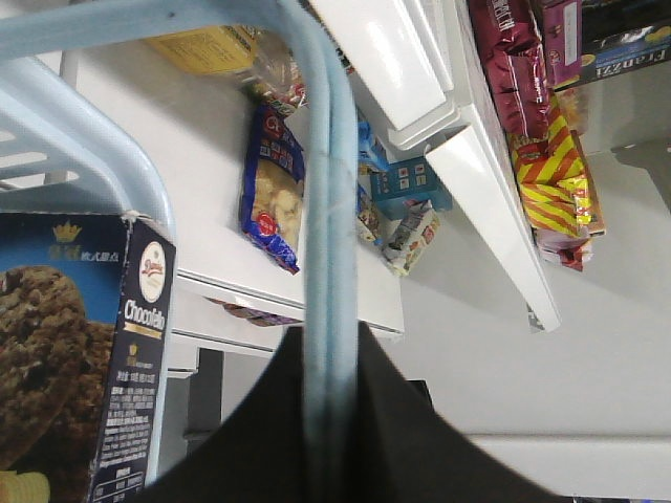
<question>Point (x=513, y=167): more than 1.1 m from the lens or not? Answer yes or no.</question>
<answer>no</answer>
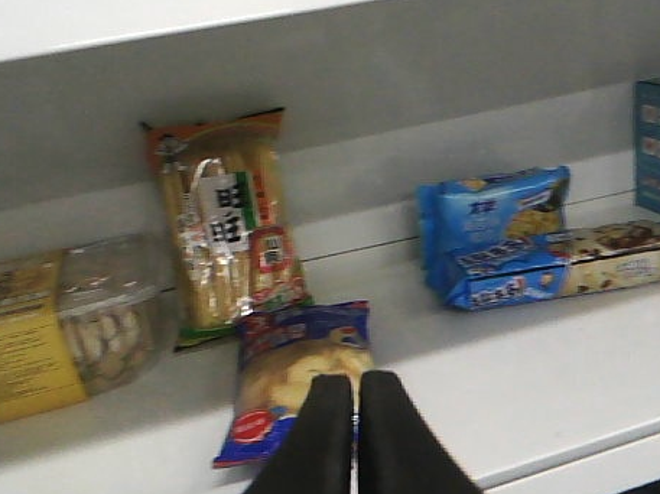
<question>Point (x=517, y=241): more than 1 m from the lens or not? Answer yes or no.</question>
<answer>no</answer>
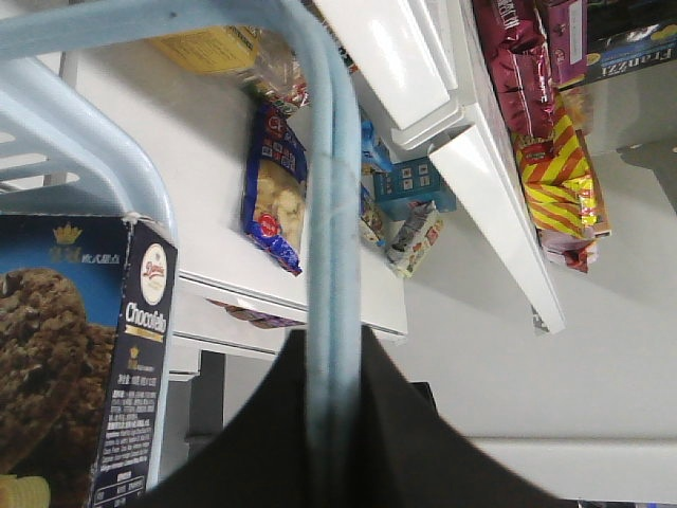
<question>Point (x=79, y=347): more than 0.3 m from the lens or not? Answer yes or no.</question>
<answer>no</answer>
